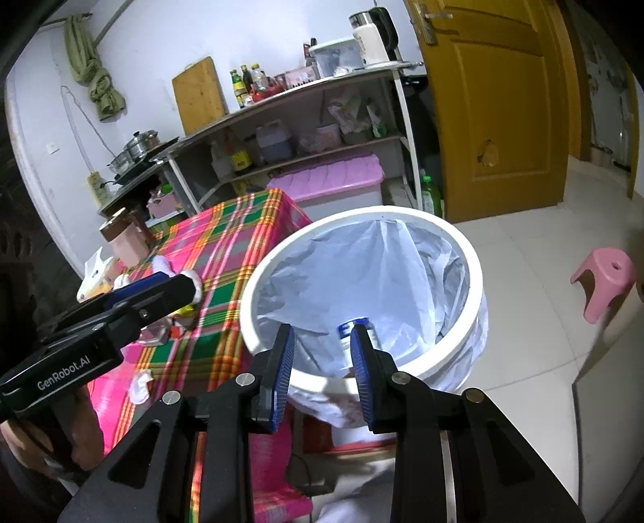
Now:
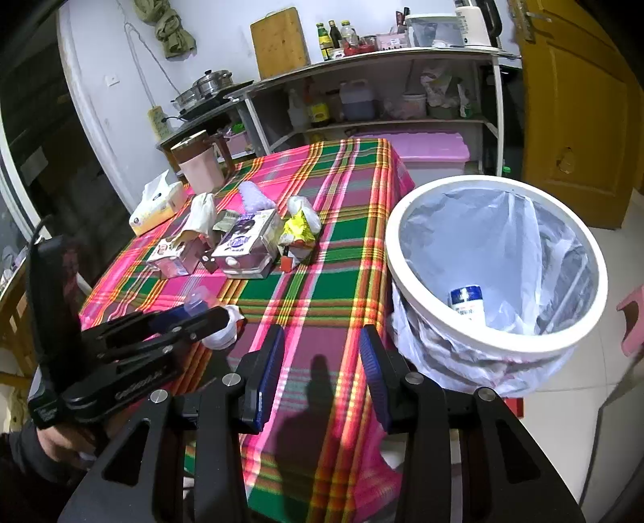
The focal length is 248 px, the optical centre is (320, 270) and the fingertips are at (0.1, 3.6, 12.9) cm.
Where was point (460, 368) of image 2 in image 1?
[314, 405]
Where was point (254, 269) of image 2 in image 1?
[154, 339]
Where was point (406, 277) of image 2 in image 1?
[248, 335]
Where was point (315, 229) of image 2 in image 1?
[196, 299]
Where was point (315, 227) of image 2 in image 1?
[196, 297]
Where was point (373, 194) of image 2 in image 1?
[247, 255]
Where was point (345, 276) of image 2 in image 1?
[213, 338]
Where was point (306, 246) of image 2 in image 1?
[186, 316]
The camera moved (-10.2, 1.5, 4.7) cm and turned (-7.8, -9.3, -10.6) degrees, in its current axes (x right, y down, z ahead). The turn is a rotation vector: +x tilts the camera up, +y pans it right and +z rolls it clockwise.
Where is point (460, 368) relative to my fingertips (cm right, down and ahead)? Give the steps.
Same point in image 1: (314, 405)
Lens distortion: too large to triangulate
Estimated depth ≈ 16.0 cm
Right of the camera ≈ 10.9 cm
Down from the camera ≈ 7.6 cm
Offset = (right, down, depth) - fingertips = (10.9, 7.6, 16.0) - (0.1, 3.6, 12.9) = (10.8, 4.0, 3.1) cm
Would closing now pinch that exact spot? no
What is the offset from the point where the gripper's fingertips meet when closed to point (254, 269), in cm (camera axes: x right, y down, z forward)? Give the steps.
Same point in image 1: (154, 339)
Lens distortion: too large to triangulate
Estimated depth ≈ 23.2 cm
Right of the camera = (x - centre x) · depth / focal length = (254 - 320) · 23.2 / 248 = -6.2 cm
Down from the camera = (y - centre y) · depth / focal length = (269 - 270) · 23.2 / 248 = -0.1 cm
Offset = (right, down, depth) - fingertips = (-6.2, -0.1, 23.2) - (0.1, 3.6, 12.9) = (-6.3, -3.7, 10.3) cm
Would closing now pinch that exact spot? no
